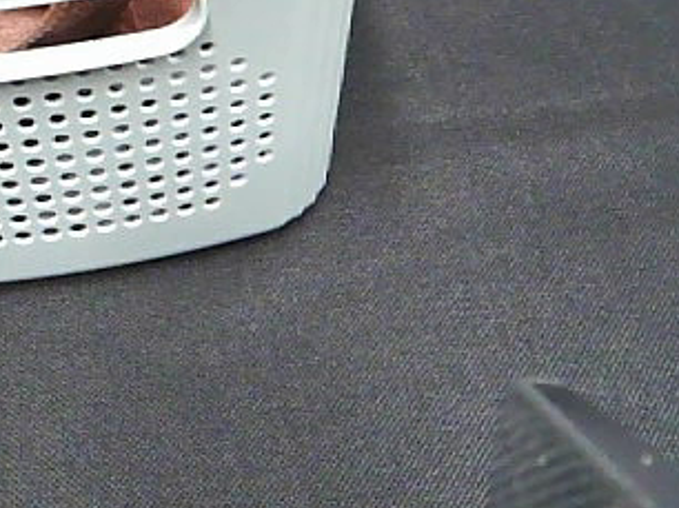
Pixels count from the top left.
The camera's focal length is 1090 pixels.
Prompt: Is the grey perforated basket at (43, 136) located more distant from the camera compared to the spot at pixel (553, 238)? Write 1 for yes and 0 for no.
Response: 0

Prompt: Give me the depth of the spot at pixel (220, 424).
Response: 394 mm

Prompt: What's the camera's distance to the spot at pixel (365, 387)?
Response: 409 mm

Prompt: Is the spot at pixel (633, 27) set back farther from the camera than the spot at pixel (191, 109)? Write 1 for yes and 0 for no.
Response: 1

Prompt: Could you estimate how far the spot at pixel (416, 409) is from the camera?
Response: 406 mm

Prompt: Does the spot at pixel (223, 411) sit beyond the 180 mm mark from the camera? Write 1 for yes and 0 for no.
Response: 1

